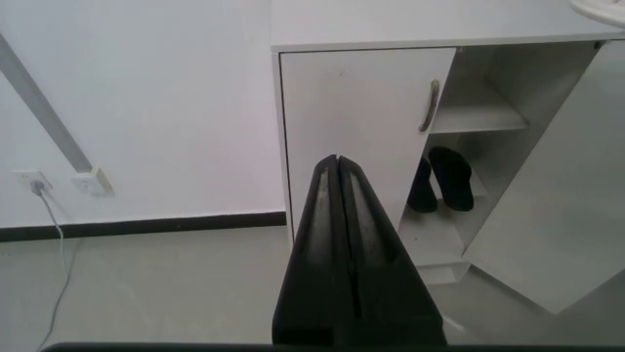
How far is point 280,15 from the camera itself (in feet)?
1.437

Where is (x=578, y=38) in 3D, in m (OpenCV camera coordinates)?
(0.358, -0.187, 0.429)

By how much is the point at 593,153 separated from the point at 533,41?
0.813ft

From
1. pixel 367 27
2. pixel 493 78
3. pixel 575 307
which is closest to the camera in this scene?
pixel 367 27

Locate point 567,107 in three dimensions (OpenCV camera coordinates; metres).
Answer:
(0.419, -0.116, 0.521)

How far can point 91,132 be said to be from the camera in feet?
2.586

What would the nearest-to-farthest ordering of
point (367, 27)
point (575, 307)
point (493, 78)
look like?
point (367, 27) → point (493, 78) → point (575, 307)

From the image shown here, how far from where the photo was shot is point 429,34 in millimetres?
412

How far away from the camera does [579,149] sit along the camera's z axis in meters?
0.543

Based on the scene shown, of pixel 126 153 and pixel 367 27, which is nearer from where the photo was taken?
pixel 367 27

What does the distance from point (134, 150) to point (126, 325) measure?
0.484 meters

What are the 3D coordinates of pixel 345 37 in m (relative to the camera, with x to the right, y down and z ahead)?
(0.042, -0.176, 0.403)

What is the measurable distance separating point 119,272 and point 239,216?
0.398m

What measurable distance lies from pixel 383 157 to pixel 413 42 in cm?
19.9

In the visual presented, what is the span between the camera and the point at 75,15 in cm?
60.8

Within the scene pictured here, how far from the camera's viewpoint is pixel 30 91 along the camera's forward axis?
694mm

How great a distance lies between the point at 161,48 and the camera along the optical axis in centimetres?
66.2

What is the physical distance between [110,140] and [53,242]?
525mm

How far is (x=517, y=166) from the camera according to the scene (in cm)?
65.2

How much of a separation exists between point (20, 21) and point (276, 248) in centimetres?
80.4

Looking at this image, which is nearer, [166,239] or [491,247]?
[491,247]

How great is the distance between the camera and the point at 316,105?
0.459 metres

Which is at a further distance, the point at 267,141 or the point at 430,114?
the point at 267,141
